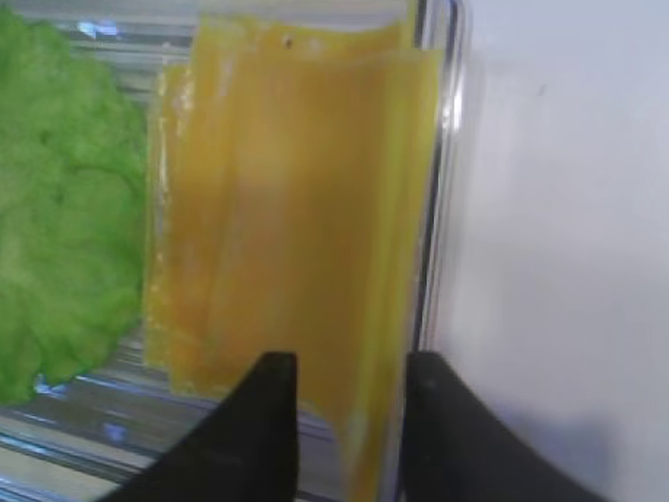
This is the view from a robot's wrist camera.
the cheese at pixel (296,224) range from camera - 0.17 m
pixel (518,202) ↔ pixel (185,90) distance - 0.10 m
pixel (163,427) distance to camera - 0.22 m
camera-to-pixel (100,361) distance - 0.22 m
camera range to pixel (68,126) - 0.21 m
